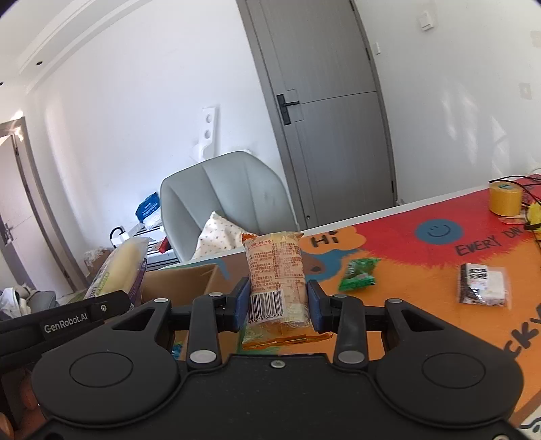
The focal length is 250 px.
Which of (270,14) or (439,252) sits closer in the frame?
(439,252)

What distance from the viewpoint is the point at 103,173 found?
1.849 metres

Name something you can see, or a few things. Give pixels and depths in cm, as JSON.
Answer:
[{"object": "orange-wrapped snack packet", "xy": [277, 281], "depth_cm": 13.4}]

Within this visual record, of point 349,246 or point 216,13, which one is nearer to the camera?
point 349,246

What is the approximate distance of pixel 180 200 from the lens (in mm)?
823

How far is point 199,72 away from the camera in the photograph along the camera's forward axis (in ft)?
5.107

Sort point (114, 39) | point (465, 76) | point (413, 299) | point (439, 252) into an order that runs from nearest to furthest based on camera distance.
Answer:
point (413, 299) → point (439, 252) → point (465, 76) → point (114, 39)

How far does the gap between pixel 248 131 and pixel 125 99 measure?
108.6cm

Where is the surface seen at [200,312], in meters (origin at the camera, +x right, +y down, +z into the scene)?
(-0.027, 0.031, 0.080)

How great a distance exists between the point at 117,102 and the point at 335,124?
1773 millimetres

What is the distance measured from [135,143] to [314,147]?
1.442 metres

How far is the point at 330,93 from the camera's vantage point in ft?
5.339

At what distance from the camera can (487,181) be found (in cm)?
77.5

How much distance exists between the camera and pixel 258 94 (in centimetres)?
163.7

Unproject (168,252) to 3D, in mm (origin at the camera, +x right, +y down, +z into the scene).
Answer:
(-922, 250, 1990)

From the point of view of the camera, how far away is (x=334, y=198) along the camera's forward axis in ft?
6.392

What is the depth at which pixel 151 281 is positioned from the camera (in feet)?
0.989

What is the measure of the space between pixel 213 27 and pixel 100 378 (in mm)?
2063
